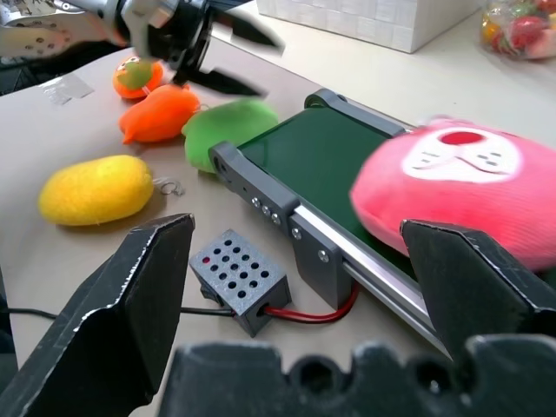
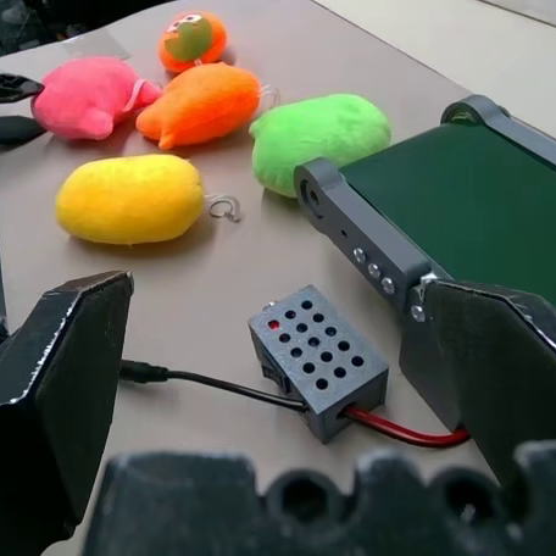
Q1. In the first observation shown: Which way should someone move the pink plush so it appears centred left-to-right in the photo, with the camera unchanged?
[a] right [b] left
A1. [b]

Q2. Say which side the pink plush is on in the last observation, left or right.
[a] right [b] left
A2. [b]

